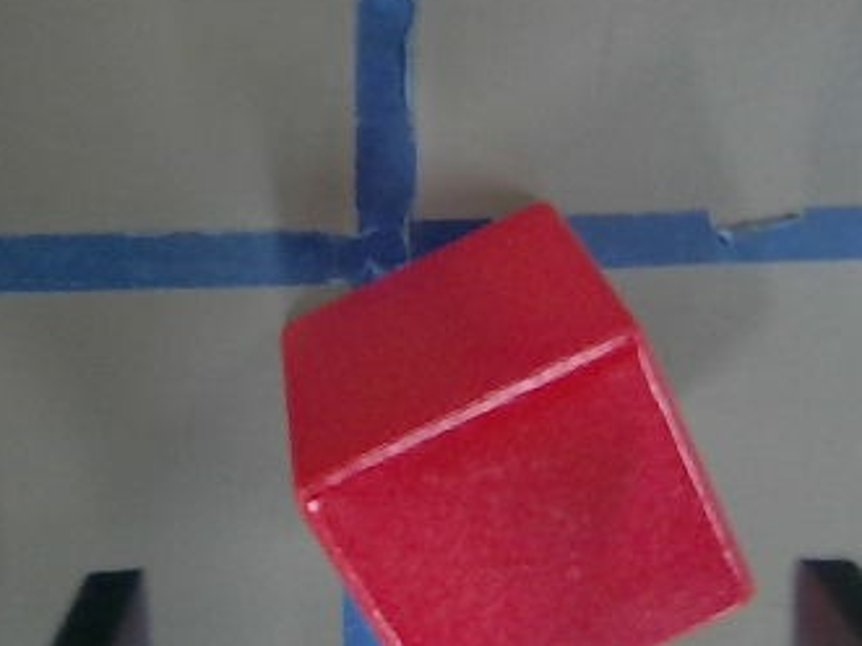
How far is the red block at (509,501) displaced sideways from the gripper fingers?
Right: 6 mm
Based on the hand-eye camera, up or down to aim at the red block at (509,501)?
Up
